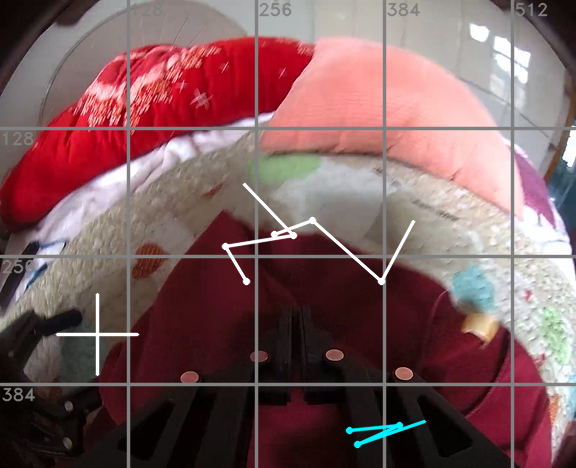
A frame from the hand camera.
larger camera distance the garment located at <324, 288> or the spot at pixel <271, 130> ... The spot at pixel <271, 130>.
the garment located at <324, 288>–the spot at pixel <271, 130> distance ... 20.3 cm.
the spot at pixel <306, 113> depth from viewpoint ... 21.6 cm.
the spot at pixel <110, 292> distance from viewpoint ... 16.0 cm.
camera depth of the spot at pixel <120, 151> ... 27.3 cm.
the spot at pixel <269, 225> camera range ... 20.4 cm.
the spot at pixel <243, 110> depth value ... 36.0 cm.
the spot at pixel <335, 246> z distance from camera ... 17.1 cm.
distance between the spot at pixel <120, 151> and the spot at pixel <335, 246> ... 38.6 cm.
